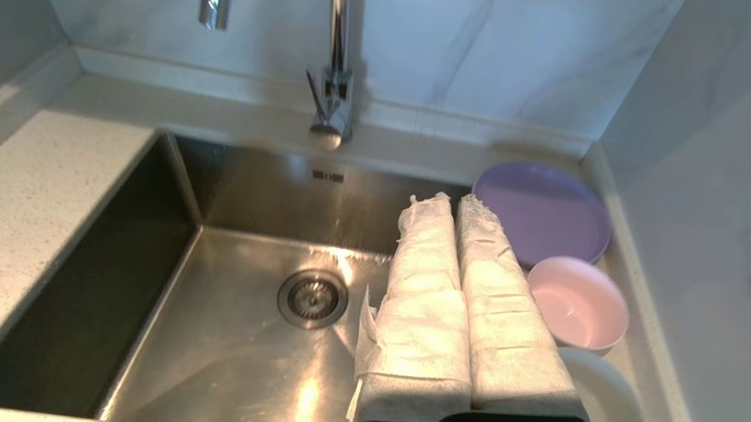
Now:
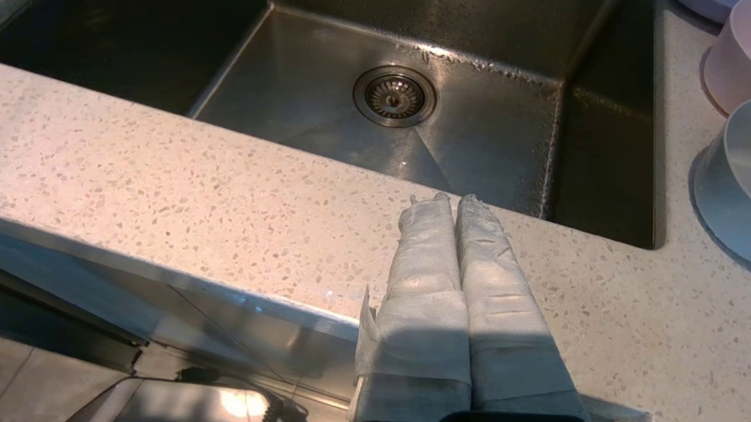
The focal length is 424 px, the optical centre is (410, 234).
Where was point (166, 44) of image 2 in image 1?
[115, 301]
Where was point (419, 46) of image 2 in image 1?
[329, 249]
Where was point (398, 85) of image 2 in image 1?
[315, 286]
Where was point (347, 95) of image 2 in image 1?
[273, 304]
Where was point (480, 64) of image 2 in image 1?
[380, 259]
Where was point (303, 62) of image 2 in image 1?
[232, 277]
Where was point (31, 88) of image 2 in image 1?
out of view
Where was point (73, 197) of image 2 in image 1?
out of view
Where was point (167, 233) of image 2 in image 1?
out of view
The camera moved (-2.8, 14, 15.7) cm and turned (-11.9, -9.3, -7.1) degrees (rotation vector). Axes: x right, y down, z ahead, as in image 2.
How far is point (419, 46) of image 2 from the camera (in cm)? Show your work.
Same point in image 1: (329, 249)
Lens distortion: small
Without the rotation = (329, 249) rotated by (11.9, 9.3, 7.1) degrees = (402, 155)
Shift in y = 155 - 46 = 109 px
Pixels from centre = 155 - 234 = -79 px
Depth = (focal length * move down - pixels from centre * move ahead) / shift = (424 * 14 - (-79) * 15.7) / 109 = (5936 - (-1240.3)) / 109 = 7176.3 / 109 = 65.8 cm
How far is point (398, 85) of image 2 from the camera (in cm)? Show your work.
Same point in image 1: (315, 286)
Lens distortion: small
Without the rotation = (315, 286) rotated by (11.9, 9.3, 7.1) degrees = (385, 190)
Shift in y = 190 - 85 = 105 px
Pixels from centre = 190 - 234 = -44 px
Depth = (focal length * move down - pixels from centre * move ahead) / shift = (424 * 14 - (-44) * 15.7) / 105 = (5936 - (-690.8)) / 105 = 6626.8 / 105 = 63.1 cm
